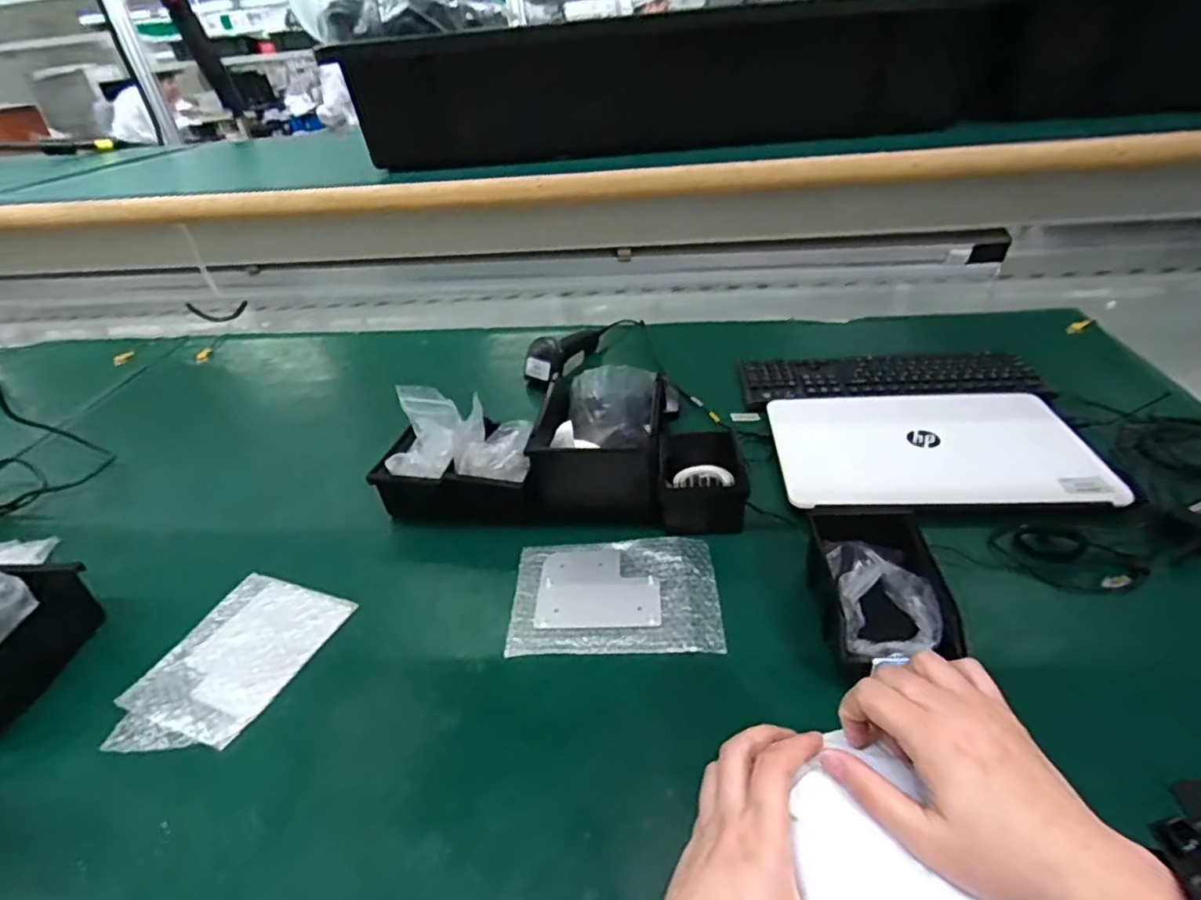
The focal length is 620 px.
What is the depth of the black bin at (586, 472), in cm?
80.8
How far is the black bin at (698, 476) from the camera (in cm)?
78.2
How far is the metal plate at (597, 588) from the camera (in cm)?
69.2
